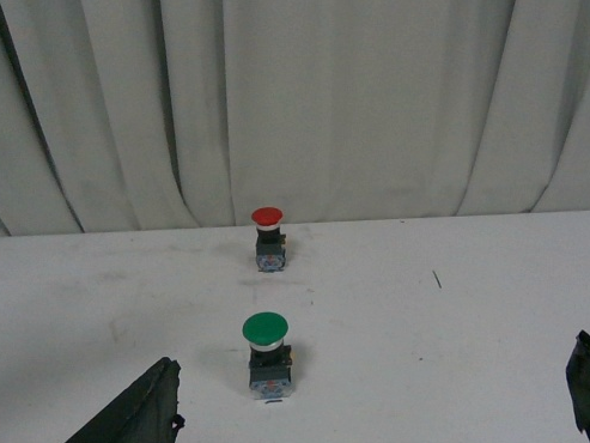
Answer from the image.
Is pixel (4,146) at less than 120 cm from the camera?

Yes.

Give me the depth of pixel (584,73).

59.8 cm.

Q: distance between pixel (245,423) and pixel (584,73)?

58.2 cm.

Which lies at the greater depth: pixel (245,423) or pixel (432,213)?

Pixel (432,213).

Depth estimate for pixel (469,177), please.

67.8 cm.

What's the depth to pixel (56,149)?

64.1 cm.

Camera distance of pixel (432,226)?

69.6 cm.

